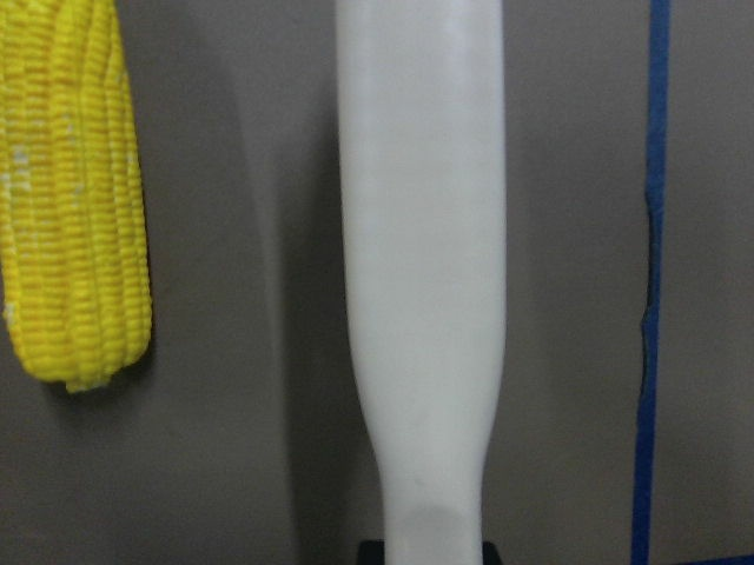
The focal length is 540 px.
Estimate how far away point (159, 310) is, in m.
0.249
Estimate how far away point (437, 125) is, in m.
0.108
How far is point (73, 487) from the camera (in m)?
0.259
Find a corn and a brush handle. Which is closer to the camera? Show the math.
Corn: at (77, 199), depth: about 19.5 cm
Brush handle: at (424, 259), depth: about 11.1 cm
Compare the depths: 11.1 < 19.5
Answer: brush handle
